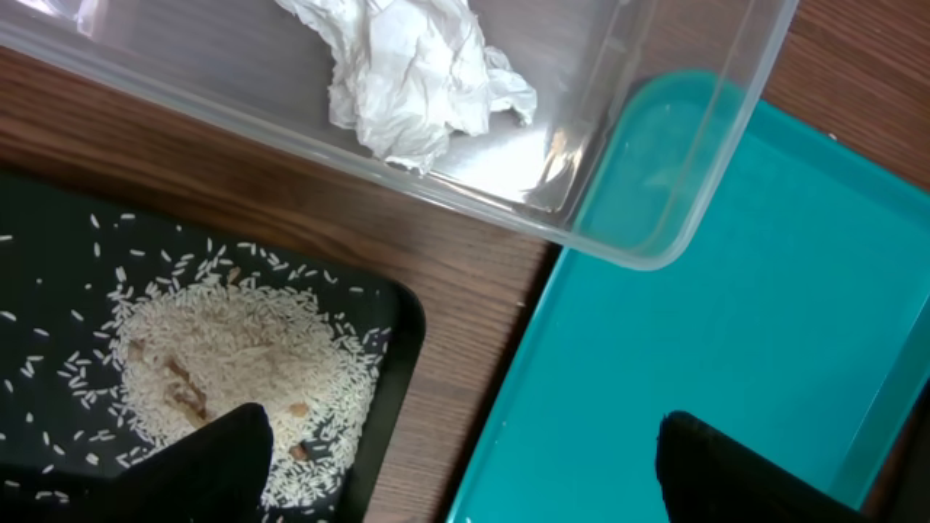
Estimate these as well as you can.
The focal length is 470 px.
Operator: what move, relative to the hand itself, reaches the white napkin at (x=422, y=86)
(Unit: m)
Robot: left 0.019 m, up 0.050 m and forward 0.155 m
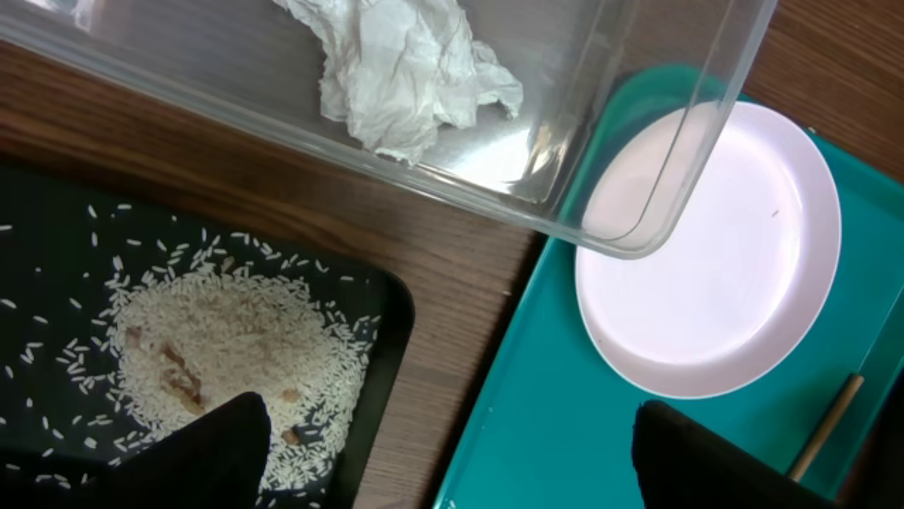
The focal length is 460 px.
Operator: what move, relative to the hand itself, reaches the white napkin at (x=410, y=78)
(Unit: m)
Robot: left 0.019 m, up 0.053 m and forward 0.155 m
